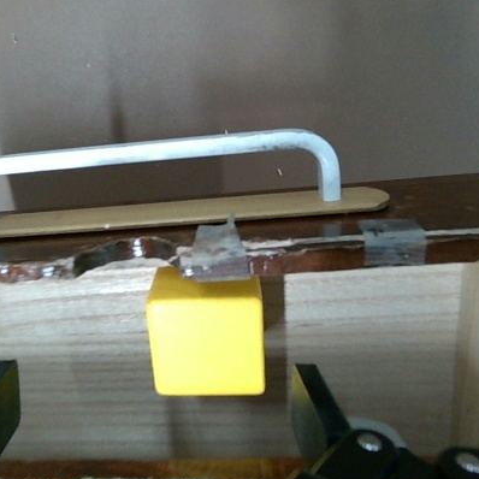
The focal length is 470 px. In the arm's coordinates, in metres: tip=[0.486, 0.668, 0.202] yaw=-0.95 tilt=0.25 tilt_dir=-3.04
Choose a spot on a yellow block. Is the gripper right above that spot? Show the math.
Yellow block: pixel (205, 326)
Going straight down, the gripper lands at: (175, 316)
Error right in the image ≈ 0.013 m
Error up in the image ≈ -0.004 m
Image right, in the arm's axes = (cos(yaw), sin(yaw)) = (cos(-0.95), sin(-0.95)) = (0.582, -0.813)
Image up, in the arm's axes = (-sin(yaw), cos(yaw)) = (0.813, 0.582)
Move = error right × image right + error up × image up = 0.013 × (0.582, -0.813) + (-0.004) × (0.813, 0.582) = (0.004, -0.013) m
New position = tip + move = (0.486, 0.668) + (0.004, -0.013) = (0.490, 0.655) m
Distance to move = √(0.004² + (-0.013)²) = 0.014 m
Lined up (within 0.02 m)? 0.014 < 0.02, so yes
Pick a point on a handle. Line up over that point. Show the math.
Handle: pixel (229, 143)
Going straight down, the gripper lands at: (175, 316)
Error right in the image ≈ 0.021 m
Error up in the image ≈ 0.071 m
Image right, in the arm's axes = (cos(yaw), sin(yaw)) = (cos(-0.95), sin(-0.95)) = (0.582, -0.813)
Image up, in the arm's axes = (-sin(yaw), cos(yaw)) = (0.813, 0.582)
Move = error right × image right + error up × image up = 0.021 × (0.582, -0.813) + 0.071 × (0.813, 0.582) = (0.070, 0.024) m
New position = tip + move = (0.486, 0.668) + (0.070, 0.024) = (0.556, 0.692) m
Distance to move = √(0.070² + 0.024²) = 0.074 m
Already lined up (within 0.02 m)? 0.074 ≥ 0.02, so no
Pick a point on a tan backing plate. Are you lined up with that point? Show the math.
Tan backing plate: pixel (290, 203)
Going straight down, the gripper lands at: (175, 316)
Error right in the image ≈ 0.048 m
Error up in the image ≈ 0.046 m
Image right, in the arm's axes = (cos(yaw), sin(yaw)) = (cos(-0.95), sin(-0.95)) = (0.582, -0.813)
Image up, in the arm's axes = (-sin(yaw), cos(yaw)) = (0.813, 0.582)
Move = error right × image right + error up × image up = 0.048 × (0.582, -0.813) + 0.046 × (0.813, 0.582) = (0.065, -0.012) m
New position = tip + move = (0.486, 0.668) + (0.065, -0.012) = (0.551, 0.656) m
Distance to move = √(0.065² + (-0.012)²) = 0.066 m
Lined up (within 0.02 m)? 0.066 ≥ 0.02, so no
